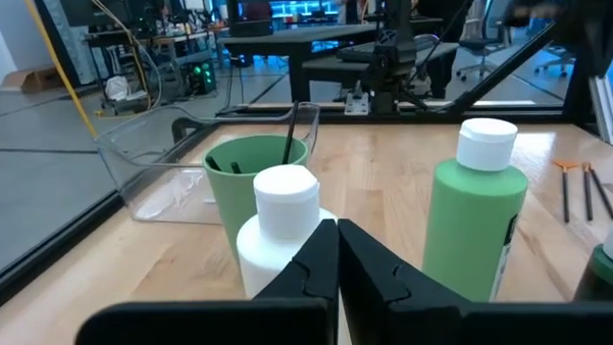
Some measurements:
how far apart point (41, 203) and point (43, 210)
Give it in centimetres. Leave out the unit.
12.0
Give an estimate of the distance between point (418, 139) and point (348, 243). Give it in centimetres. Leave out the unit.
55.9
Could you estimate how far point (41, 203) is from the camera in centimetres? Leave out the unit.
208.8
